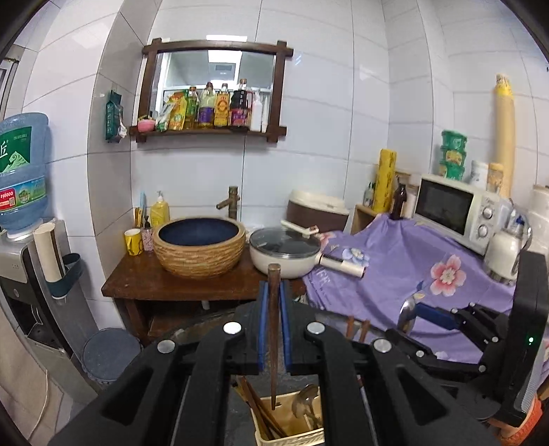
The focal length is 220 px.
Tell me which of pixel column 409, row 331 and pixel column 234, row 130 sits nearer to the lens. -> pixel column 409, row 331
Judging from the image, how far is pixel column 154, row 298 from pixel column 409, row 331? -> 76.5 cm
please estimate depth for pixel column 165, row 261 -> 69.5 cm
Hey, which is nearer the camera, pixel column 154, row 298 or pixel column 193, row 137? -> pixel column 154, row 298
depth from camera for pixel column 341, row 85 -> 102.9 cm
What depth does the camera see pixel column 391, row 239 at? -> 93.7 cm
